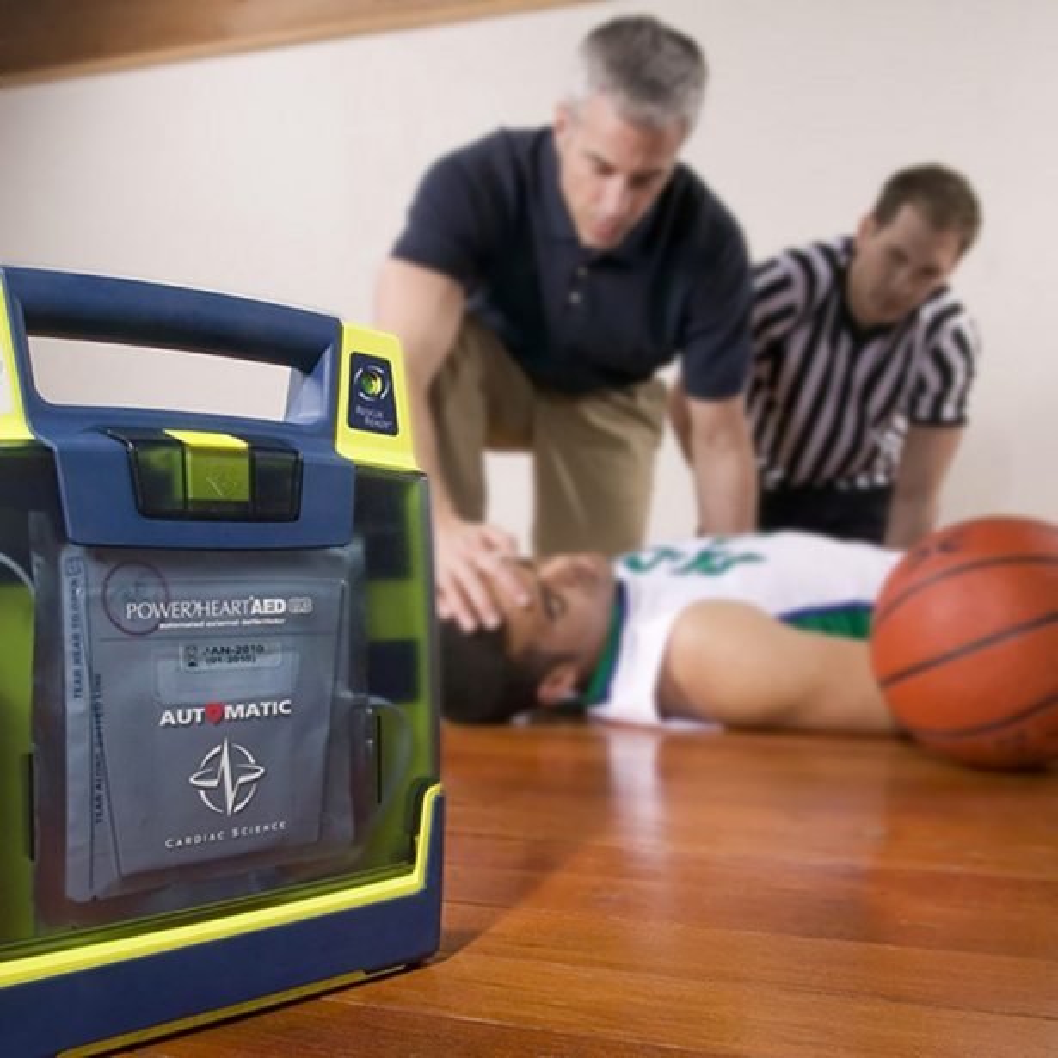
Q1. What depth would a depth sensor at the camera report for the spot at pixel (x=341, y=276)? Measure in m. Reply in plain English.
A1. Looks like 2.4 m.

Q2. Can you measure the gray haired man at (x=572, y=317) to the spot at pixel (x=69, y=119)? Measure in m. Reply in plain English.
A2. The distance is about 0.7 m.

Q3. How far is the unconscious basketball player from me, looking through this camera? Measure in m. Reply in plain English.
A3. Around 1.9 m.

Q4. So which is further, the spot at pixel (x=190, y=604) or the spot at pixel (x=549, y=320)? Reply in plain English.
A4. It would be the spot at pixel (x=549, y=320).

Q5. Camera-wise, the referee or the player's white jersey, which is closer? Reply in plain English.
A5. The player's white jersey, it seems.

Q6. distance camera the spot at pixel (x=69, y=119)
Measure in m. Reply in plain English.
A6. It's 2.3 m away.

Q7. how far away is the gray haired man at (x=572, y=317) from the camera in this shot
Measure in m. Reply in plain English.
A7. It's roughly 2.3 m from the lens.

